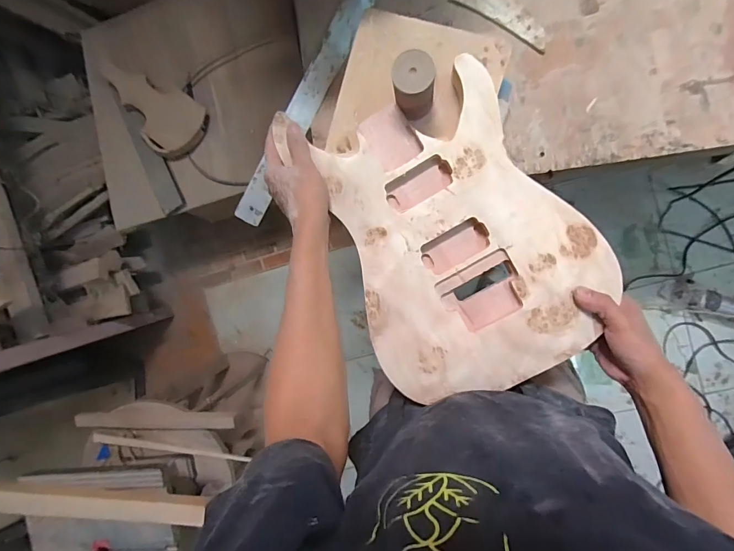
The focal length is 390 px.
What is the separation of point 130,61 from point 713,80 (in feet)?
4.339

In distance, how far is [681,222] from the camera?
122.6 cm

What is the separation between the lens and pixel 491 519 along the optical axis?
23.2cm

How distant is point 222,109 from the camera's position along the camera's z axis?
1.084 metres

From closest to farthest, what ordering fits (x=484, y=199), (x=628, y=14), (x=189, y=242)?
(x=484, y=199) < (x=628, y=14) < (x=189, y=242)

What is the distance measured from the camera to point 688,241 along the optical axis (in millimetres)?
1233

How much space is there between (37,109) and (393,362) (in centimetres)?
152.1

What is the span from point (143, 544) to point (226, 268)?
35.63 inches

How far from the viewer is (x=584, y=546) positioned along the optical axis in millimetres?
211

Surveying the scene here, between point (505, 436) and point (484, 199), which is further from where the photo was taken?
point (484, 199)

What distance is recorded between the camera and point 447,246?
0.493 metres

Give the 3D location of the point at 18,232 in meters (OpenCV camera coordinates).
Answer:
(-0.895, -0.111, 1.005)

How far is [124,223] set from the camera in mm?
1112

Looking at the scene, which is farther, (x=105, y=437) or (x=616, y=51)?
(x=105, y=437)

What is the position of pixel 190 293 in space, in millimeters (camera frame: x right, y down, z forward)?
(-710, 73, 1565)

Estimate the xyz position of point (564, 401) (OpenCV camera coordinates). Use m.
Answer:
(0.262, 0.168, 0.512)

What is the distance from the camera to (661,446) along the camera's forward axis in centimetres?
41.1

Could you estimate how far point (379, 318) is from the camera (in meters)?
0.492

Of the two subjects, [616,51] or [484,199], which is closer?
[484,199]

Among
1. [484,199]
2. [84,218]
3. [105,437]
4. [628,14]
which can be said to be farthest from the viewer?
[84,218]

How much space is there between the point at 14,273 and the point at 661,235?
6.079 feet

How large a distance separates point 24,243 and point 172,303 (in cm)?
56.8

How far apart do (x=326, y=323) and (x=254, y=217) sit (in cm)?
34.0
